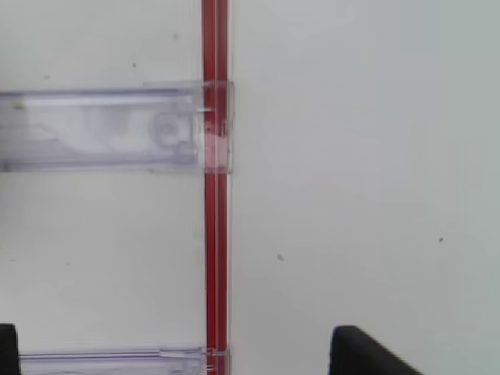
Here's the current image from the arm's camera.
Operator: Find the red strip and give the pixel. Return JSON.
Robot: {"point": [214, 197]}
